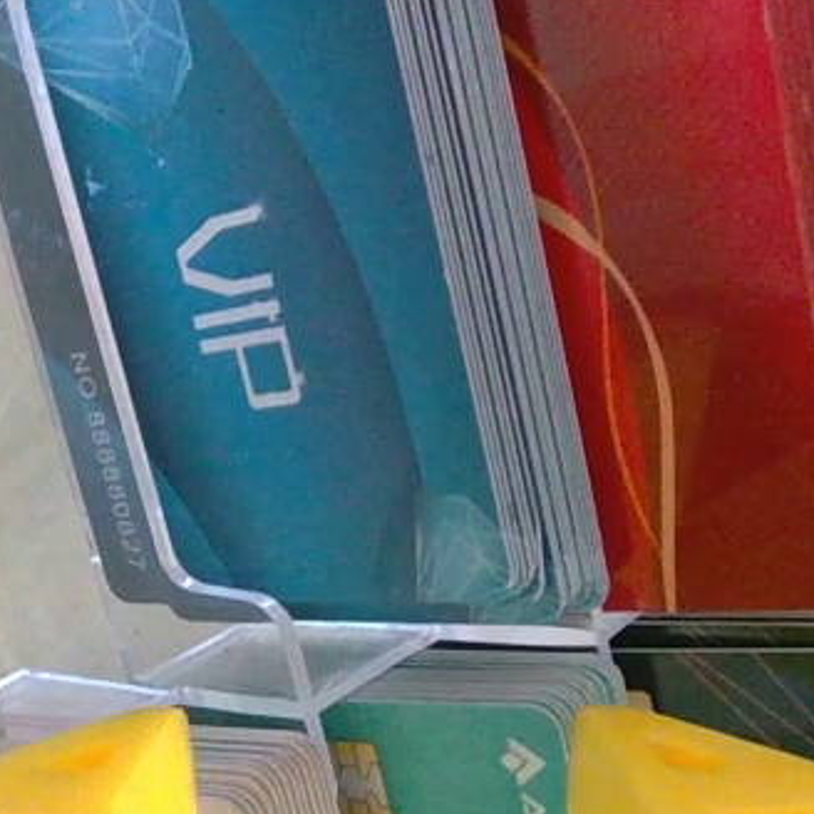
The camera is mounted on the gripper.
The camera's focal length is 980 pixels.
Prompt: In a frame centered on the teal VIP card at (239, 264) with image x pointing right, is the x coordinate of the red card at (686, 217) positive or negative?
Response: positive

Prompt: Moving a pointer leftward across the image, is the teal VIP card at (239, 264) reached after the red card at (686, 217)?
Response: yes

